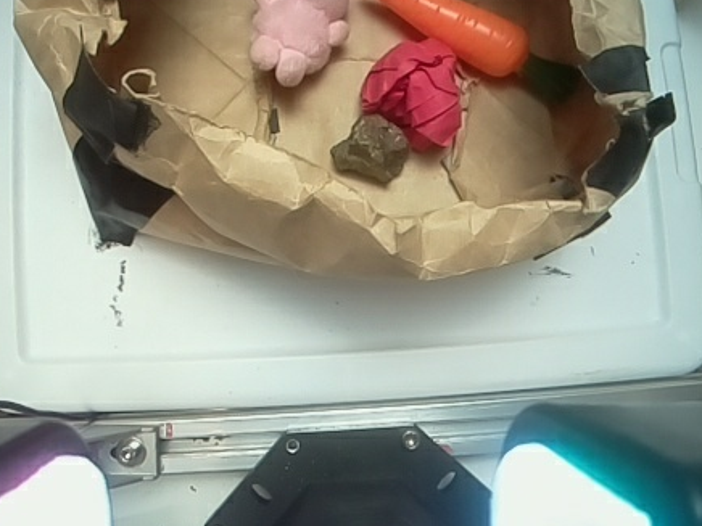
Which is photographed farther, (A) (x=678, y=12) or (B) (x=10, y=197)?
(A) (x=678, y=12)

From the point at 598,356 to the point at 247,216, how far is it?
214 mm

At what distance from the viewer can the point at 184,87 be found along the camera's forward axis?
28.9 centimetres

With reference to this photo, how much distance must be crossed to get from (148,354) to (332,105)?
6.72 inches

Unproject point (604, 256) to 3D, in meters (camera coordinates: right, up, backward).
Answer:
(0.139, 0.004, -0.304)

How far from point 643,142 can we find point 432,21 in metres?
0.137

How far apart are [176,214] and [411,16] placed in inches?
6.50

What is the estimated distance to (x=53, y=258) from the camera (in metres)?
0.274

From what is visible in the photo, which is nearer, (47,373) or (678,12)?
(47,373)

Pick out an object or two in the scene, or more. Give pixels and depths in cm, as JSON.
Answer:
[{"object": "rock", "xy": [371, 150], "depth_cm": 28.2}]

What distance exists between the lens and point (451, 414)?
28.9 cm

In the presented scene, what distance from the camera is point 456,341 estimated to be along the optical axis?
29.2 cm

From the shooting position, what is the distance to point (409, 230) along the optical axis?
0.187 metres

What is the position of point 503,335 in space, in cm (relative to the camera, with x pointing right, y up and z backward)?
(8.2, -3.9, -29.5)

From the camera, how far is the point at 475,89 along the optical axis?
305mm

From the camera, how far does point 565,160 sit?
30.1 centimetres

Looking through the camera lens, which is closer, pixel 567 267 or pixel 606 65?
pixel 606 65

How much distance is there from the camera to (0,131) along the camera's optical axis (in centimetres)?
27.7
